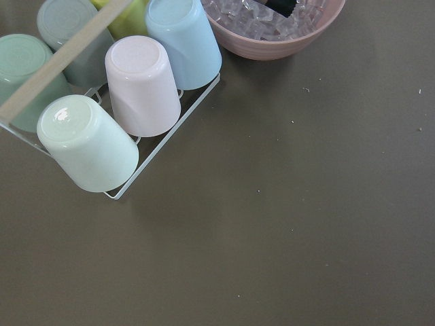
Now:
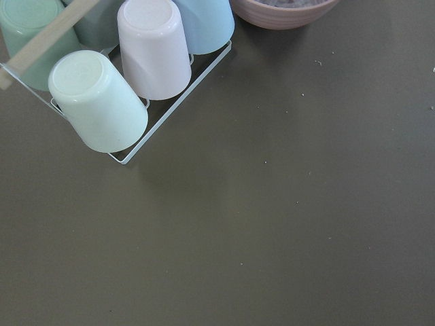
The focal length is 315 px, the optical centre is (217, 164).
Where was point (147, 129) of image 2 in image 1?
[139, 164]
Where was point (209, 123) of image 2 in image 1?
[201, 154]
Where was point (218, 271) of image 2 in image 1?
[216, 305]
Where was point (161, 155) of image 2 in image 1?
[154, 188]
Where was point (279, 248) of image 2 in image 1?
[276, 279]
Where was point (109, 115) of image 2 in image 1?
[100, 157]
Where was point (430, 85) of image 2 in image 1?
[417, 107]
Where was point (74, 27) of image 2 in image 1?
[63, 71]
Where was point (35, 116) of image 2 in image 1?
[25, 154]
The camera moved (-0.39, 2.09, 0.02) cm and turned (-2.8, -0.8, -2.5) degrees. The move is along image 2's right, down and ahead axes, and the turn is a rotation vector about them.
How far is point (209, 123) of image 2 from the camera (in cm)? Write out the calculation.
Same point in image 1: (201, 154)
Lens distortion: small
With the camera's turn undone = (201, 154) rotated by (2.8, 0.8, 2.5) degrees = (206, 138)
Shift in y = 138 - 123 = 15 px
Pixels from centre = 138 - 164 = -26 px
Depth = (focal length × move down - pixels from centre × move ahead) / shift = (315 × 2.09 - (-26) × 0.02) / 15 = (658.35 - (-0.52)) / 15 = 658.87 / 15 = 43.9 cm
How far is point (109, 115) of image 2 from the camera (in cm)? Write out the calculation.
Same point in image 1: (100, 157)
Lens distortion: small
With the camera's turn undone = (100, 157) rotated by (2.8, 0.8, 2.5) degrees = (105, 137)
Shift in y = 137 - 115 = 22 px
Pixels from centre = 137 - 164 = -27 px
Depth = (focal length × move down - pixels from centre × move ahead) / shift = (315 × 2.09 - (-27) × 0.02) / 22 = (658.35 - (-0.54)) / 22 = 658.89 / 22 = 29.9 cm
